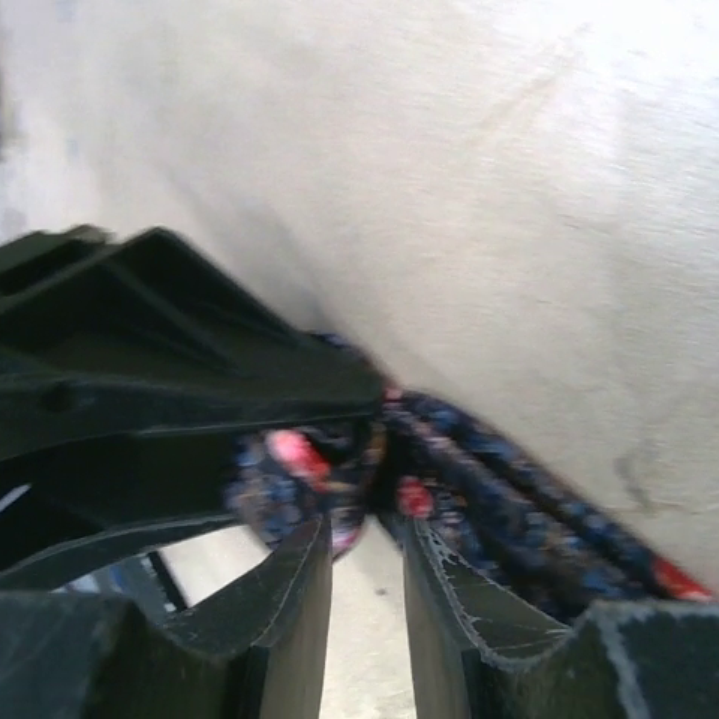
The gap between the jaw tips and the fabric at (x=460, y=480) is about 3.0 cm.
